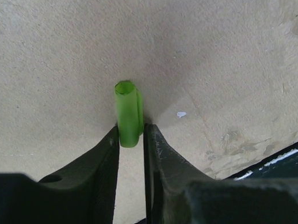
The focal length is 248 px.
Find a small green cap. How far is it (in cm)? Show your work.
Position in the image: (129, 112)
Edge pixels: (116, 115), (142, 112)
Size in pixels = √((142 - 116)² + (115 - 112)²) = 26 px
True size ≈ 1.4 cm
Distance = focal length · true size / size in pixels = 248 · 1.4 / 26 = 13.4 cm
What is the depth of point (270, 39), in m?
0.12
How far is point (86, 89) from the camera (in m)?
0.13
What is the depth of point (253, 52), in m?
0.13
